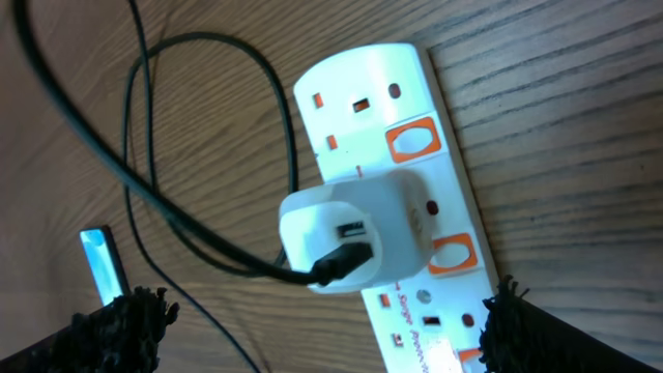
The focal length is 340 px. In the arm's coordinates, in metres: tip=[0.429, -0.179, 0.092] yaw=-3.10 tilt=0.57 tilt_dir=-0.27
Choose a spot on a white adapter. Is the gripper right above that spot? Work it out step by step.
White adapter: at (367, 211)
Where the gripper would land: (387, 251)
Gap right in the picture ≈ -0.009 m
Gap up in the picture ≈ 0.014 m
Picture right, in the arm's axes = (cos(yaw), sin(yaw)) = (cos(-3.10), sin(-3.10)) = (-0.999, -0.042)
Picture up, in the arm's axes = (-sin(yaw), cos(yaw)) = (0.042, -0.999)
Move = gap right × picture right + gap up × picture up = -0.009 × (-0.999, -0.042) + 0.014 × (0.042, -0.999) = (0.010, -0.014) m
Target = tip + move = (0.429, -0.179) + (0.010, -0.014) = (0.439, -0.193) m
Length of the move = √(0.010² + (-0.014)²) = 0.017 m
Lined up (within 0.02 m)? 0.017 < 0.02, so yes
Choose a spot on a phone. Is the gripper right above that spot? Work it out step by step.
Phone: at (102, 254)
Where the gripper would land: (387, 251)
Gap right in the picture ≈ -0.391 m
Gap up in the picture ≈ -0.132 m
Picture right, in the arm's axes = (cos(yaw), sin(yaw)) = (cos(-3.10), sin(-3.10)) = (-0.999, -0.042)
Picture up, in the arm's axes = (-sin(yaw), cos(yaw)) = (0.042, -0.999)
Move = gap right × picture right + gap up × picture up = -0.391 × (-0.999, -0.042) + (-0.132) × (0.042, -0.999) = (0.385, 0.148) m
Target = tip + move = (0.429, -0.179) + (0.385, 0.148) = (0.814, -0.031) m
Length of the move = √(0.385² + 0.148²) = 0.412 m
Lined up (within 0.02 m)? 0.412 ≥ 0.02, so no
